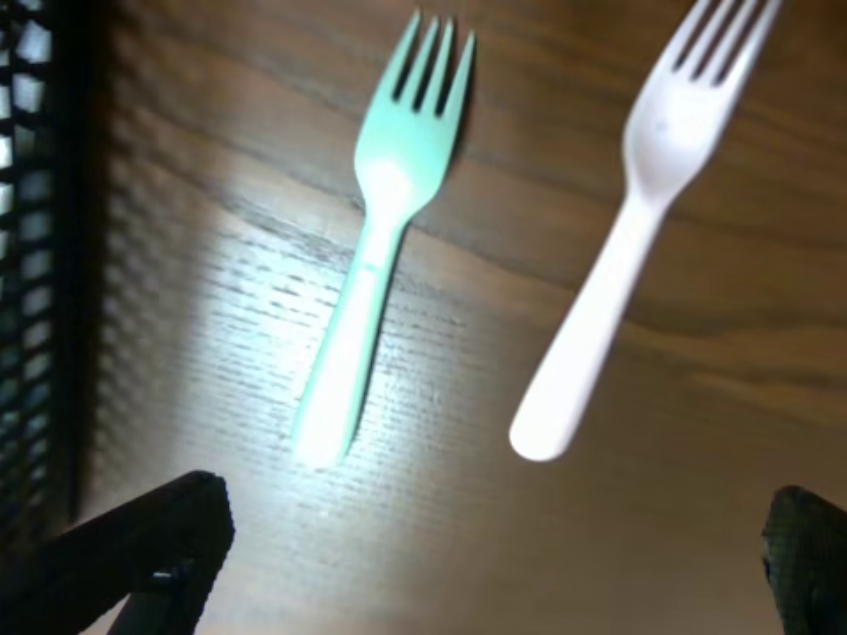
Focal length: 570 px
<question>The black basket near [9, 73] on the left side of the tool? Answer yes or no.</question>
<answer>yes</answer>
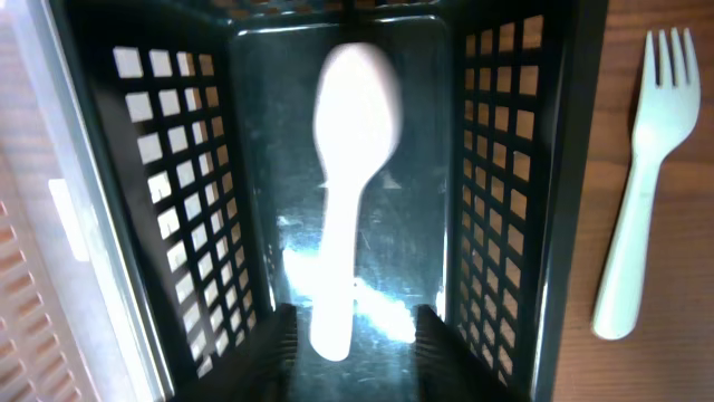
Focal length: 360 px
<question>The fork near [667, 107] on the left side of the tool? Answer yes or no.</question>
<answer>no</answer>
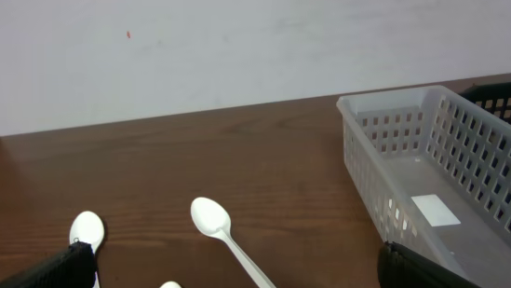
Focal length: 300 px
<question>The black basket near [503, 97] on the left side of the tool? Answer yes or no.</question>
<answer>no</answer>
